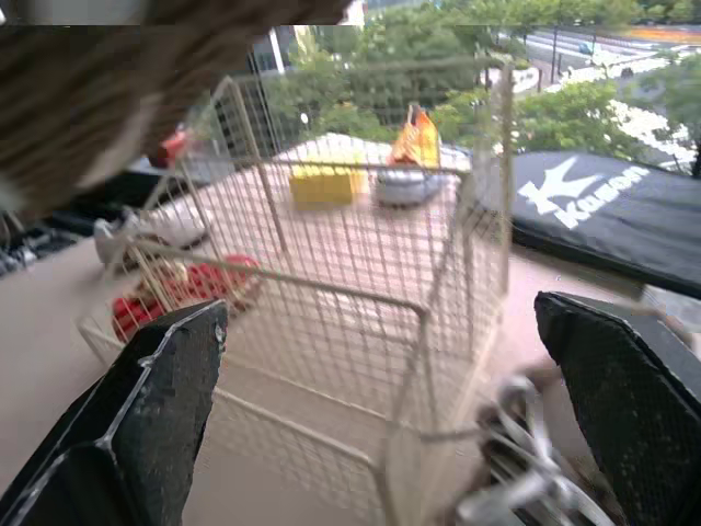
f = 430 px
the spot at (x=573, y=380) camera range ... 8.9 centimeters.
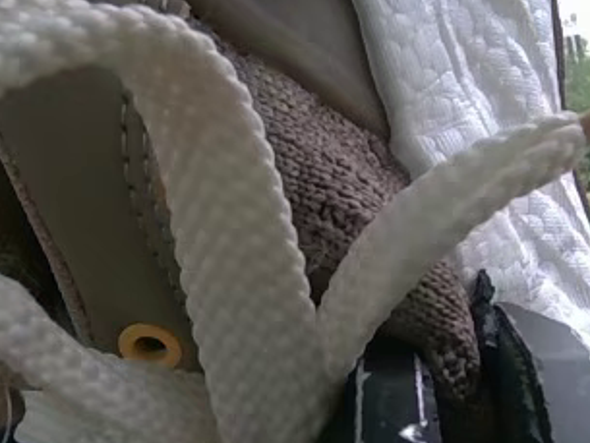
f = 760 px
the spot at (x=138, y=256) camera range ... 8.8 centimeters.
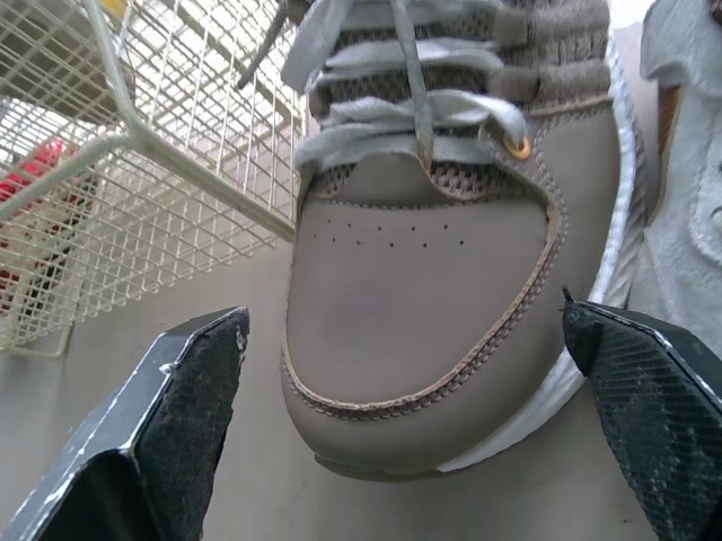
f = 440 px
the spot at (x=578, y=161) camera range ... 11.1 centimeters.
